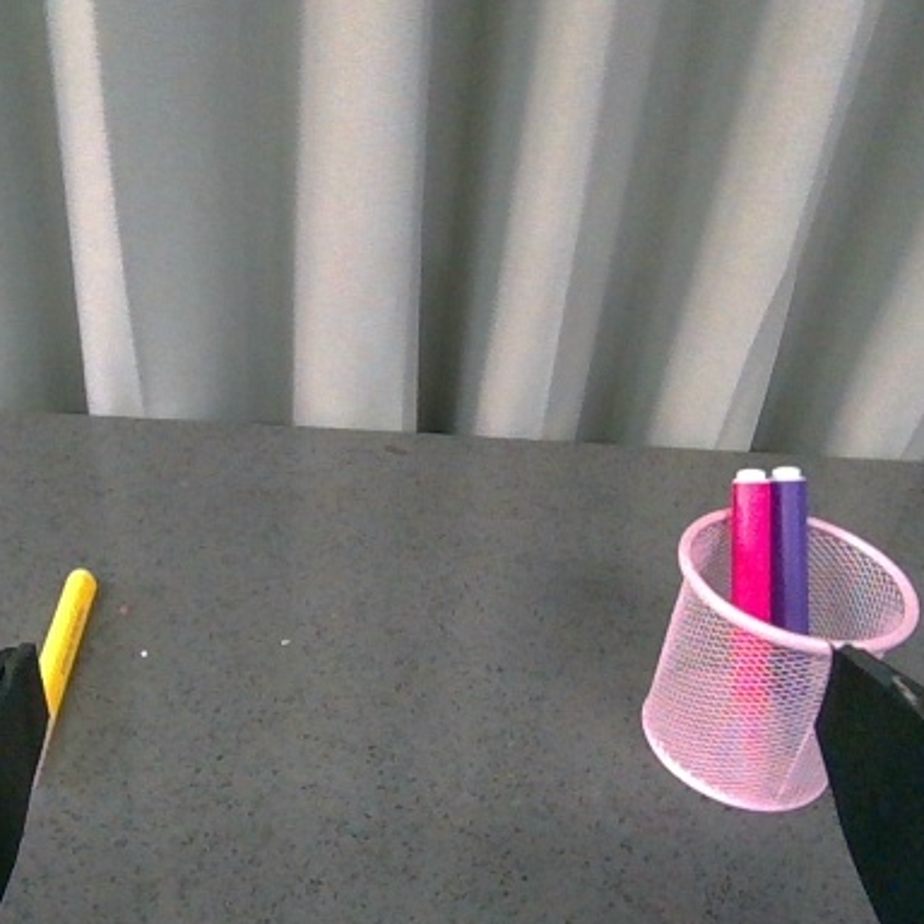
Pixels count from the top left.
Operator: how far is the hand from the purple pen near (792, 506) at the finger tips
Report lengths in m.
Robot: approximately 0.325 meters
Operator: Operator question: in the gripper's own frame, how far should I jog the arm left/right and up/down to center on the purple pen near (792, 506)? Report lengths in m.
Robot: right 0.173 meters; down 0.127 meters
